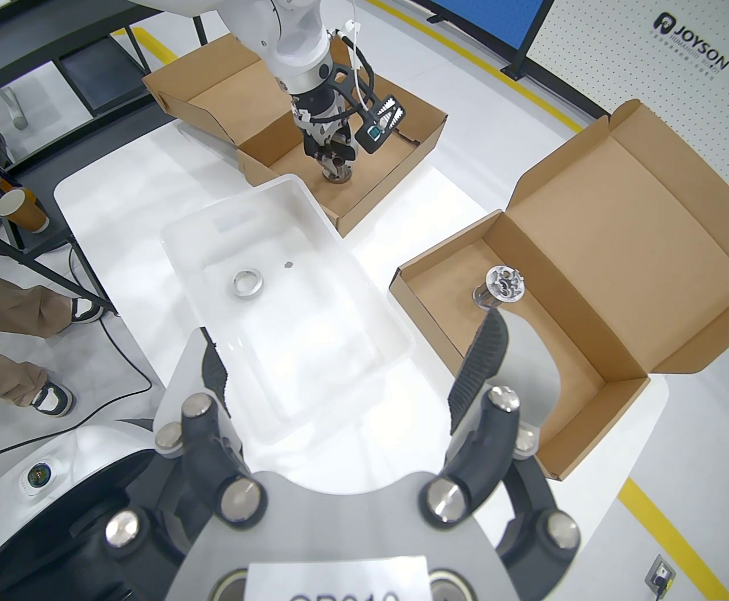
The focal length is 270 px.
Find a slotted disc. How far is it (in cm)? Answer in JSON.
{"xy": [504, 282], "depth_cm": 39.2}
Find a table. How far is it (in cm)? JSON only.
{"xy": [131, 193], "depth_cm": 46.0}
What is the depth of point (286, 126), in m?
0.477
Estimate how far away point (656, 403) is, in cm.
39.6
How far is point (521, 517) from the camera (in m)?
0.065
